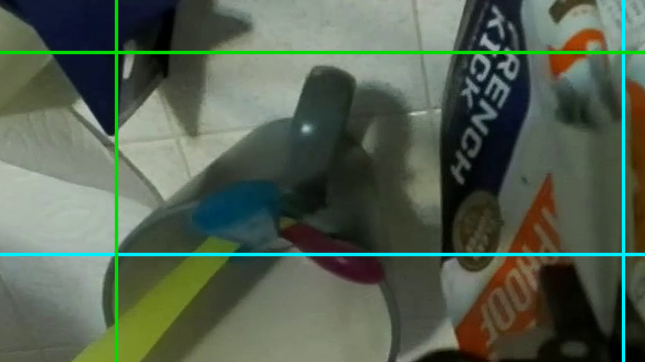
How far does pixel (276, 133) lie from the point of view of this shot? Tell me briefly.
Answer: Approximately 0.300m.
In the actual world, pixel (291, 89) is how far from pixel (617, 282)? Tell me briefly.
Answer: About 0.203m, straight-line.
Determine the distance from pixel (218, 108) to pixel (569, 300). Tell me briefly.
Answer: That's roughly 0.219m.
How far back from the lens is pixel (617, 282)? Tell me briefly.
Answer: Its depth is about 0.145m.
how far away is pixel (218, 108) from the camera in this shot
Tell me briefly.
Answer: I'd estimate 0.336m.
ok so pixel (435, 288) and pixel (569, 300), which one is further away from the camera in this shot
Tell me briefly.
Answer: Pixel (435, 288) is the farther one.
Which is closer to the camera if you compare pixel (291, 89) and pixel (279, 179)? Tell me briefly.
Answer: Pixel (279, 179), it seems.
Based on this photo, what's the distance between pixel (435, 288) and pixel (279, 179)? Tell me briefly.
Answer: Roughly 0.162m.
